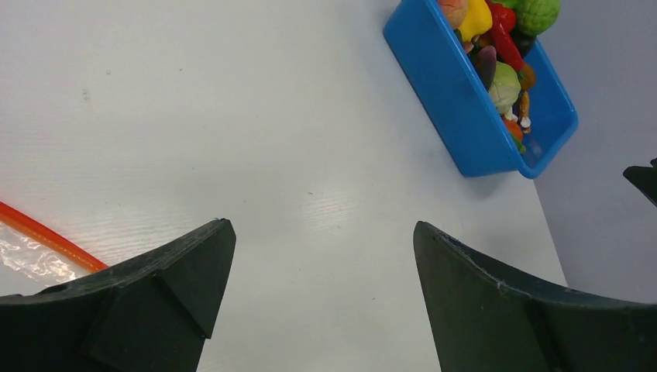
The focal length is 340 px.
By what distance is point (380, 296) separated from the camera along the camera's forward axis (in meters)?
0.471

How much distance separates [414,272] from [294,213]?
0.215m

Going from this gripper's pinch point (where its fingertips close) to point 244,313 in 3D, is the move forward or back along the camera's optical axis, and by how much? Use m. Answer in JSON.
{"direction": "forward", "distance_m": 0.221}

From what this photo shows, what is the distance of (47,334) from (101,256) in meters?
0.316

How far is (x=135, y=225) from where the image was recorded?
33.8 centimetres

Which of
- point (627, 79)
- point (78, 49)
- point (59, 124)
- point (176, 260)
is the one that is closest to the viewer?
point (176, 260)

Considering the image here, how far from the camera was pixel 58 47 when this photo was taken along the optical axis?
1.126 ft

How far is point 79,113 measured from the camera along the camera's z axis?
1.109ft

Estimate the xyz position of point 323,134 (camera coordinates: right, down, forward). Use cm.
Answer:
(-1.4, -8.1, 49.4)

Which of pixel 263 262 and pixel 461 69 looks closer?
pixel 263 262

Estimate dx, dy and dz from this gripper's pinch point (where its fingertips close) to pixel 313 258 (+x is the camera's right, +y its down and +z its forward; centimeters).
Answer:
(-2.1, 7.1, 28.3)

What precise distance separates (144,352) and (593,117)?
2.936ft

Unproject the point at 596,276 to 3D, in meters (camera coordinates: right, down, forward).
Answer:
(0.590, 0.193, 0.745)

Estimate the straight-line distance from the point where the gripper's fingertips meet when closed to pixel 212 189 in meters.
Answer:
0.275

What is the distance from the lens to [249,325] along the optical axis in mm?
370

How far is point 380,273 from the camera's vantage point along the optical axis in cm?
48.1

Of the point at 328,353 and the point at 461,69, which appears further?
the point at 461,69

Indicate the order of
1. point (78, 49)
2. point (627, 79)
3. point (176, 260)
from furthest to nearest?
point (627, 79) → point (78, 49) → point (176, 260)

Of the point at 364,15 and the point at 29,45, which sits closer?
the point at 29,45

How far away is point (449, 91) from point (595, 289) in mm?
585

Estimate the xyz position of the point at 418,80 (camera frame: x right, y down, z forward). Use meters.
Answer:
(0.155, -0.197, 0.606)

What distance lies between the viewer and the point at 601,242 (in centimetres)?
72.8

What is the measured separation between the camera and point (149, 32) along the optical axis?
1.304 ft

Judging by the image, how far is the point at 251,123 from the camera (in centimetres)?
43.6

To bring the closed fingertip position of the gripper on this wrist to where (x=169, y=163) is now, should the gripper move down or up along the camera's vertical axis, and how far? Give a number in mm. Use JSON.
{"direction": "up", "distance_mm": 45}

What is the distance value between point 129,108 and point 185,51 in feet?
0.346

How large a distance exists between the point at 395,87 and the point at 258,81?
0.263 metres
